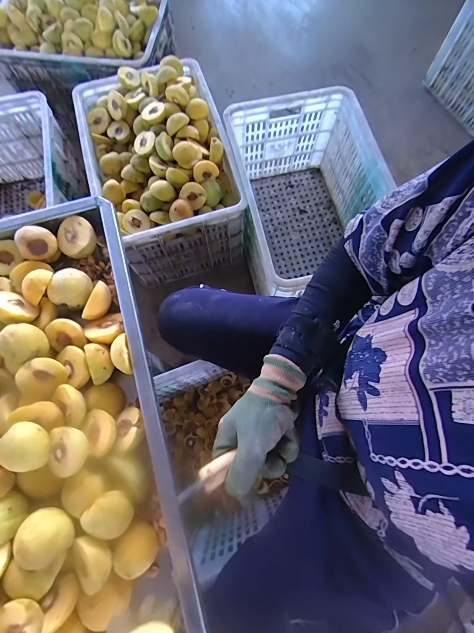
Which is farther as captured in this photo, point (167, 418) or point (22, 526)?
point (167, 418)

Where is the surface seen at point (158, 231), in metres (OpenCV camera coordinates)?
(-0.180, -0.196, 0.687)

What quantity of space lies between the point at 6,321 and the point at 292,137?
2.813 ft

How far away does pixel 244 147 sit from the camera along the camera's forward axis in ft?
2.89

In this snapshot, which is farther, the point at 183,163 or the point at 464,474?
the point at 183,163

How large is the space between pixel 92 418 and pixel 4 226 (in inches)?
13.86

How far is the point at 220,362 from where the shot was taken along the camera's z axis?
498 millimetres

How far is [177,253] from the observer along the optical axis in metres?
0.81

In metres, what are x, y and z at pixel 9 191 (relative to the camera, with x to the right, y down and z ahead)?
(-0.761, -0.418, 1.004)

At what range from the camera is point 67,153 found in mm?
888

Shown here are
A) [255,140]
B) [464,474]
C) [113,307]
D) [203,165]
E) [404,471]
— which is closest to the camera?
[464,474]

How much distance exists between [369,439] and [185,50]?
57.52 inches

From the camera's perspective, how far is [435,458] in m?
0.23

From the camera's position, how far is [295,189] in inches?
39.61

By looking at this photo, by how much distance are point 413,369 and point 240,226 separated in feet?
2.04

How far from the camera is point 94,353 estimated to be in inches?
16.76

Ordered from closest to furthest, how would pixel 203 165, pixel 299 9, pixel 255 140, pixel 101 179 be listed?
pixel 203 165, pixel 101 179, pixel 255 140, pixel 299 9

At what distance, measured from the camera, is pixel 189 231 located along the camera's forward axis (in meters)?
0.73

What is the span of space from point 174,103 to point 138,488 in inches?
33.45

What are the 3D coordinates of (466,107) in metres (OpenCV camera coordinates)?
(0.795, -0.724, 1.038)

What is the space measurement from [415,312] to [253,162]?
83.6 cm

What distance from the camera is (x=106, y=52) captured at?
86.3cm

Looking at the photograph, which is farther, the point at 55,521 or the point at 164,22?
the point at 164,22
